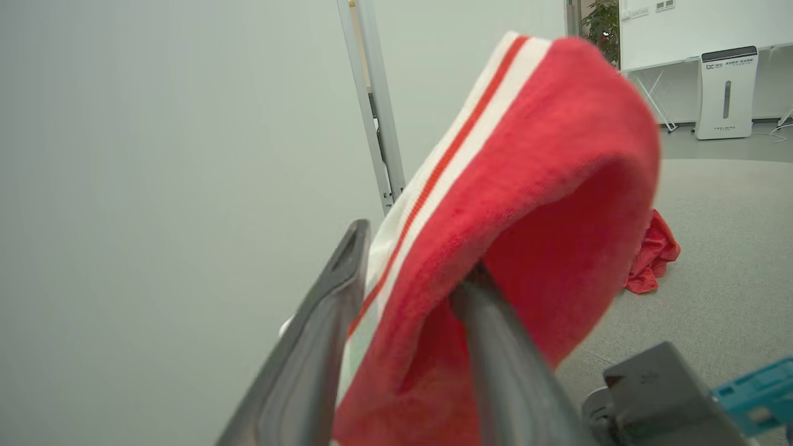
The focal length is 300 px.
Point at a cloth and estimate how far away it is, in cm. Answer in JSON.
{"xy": [659, 251], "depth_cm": 44.2}
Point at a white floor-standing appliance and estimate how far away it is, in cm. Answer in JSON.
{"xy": [728, 67], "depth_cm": 230.7}
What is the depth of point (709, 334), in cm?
35.6
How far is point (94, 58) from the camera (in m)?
0.399
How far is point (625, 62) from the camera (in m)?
3.072
